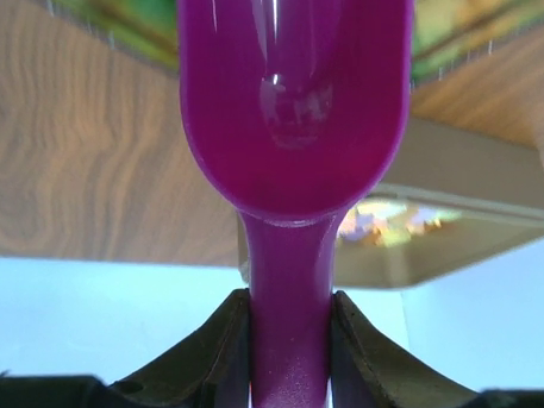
Which of the spot at (460, 82) or the spot at (396, 112) is the shorter distance from the camera?
[A] the spot at (460, 82)
[B] the spot at (396, 112)
[B] the spot at (396, 112)

In terms of depth, which comes first from the camera: the spot at (510, 299) or the spot at (113, 117)?
[A] the spot at (510, 299)
[B] the spot at (113, 117)
[B] the spot at (113, 117)

By how much does the camera's distance to the spot at (161, 218) exceed its distance to the spot at (132, 99)?
[A] 32.0 cm
[B] 15.0 cm
[B] 15.0 cm

How far into the scene is the spot at (469, 192), counting from the camera?
[A] 53.6 cm
[B] 28.0 cm
[B] 28.0 cm

